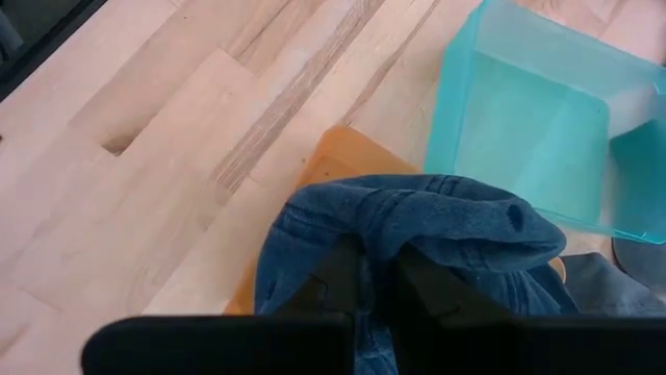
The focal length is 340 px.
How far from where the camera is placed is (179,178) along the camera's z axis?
0.290 meters

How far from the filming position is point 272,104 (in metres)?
0.315

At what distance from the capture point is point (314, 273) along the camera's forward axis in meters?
0.077

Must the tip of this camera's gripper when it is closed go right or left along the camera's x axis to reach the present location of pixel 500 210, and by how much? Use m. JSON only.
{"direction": "right", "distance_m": 0.045}

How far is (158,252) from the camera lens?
28.1 cm

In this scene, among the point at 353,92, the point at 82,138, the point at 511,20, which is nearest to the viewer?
the point at 82,138

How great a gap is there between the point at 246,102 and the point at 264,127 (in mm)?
28

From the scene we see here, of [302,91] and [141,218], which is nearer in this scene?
[141,218]

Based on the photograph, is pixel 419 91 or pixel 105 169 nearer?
pixel 105 169

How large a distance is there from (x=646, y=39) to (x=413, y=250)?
56.4 centimetres

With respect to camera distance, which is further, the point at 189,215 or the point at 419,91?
the point at 419,91

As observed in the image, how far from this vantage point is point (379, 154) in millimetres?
328

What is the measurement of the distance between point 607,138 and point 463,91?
0.238m

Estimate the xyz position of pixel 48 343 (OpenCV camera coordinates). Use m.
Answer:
(-0.218, 0.117, 0.257)

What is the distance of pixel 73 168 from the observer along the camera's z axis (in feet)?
0.888

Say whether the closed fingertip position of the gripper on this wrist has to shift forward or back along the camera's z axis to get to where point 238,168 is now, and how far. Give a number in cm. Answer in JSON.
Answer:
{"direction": "forward", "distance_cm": 19.4}

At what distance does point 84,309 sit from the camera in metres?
0.264

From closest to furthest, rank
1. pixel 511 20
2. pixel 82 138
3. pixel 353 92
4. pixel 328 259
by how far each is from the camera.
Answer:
1. pixel 328 259
2. pixel 82 138
3. pixel 353 92
4. pixel 511 20

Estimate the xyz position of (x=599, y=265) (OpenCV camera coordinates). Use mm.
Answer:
(272, 76, 342)

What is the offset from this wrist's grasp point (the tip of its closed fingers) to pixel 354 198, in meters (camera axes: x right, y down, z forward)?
(-0.003, -0.016, 0.009)

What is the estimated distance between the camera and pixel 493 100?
1.233ft

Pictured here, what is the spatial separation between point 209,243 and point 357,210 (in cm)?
21.4

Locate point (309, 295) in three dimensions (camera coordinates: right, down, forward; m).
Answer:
(-0.005, 0.021, 0.067)

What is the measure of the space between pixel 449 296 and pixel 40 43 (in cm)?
36.0

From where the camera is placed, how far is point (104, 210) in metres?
0.274

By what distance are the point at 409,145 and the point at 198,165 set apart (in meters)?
0.203

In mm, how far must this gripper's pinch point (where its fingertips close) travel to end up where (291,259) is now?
35
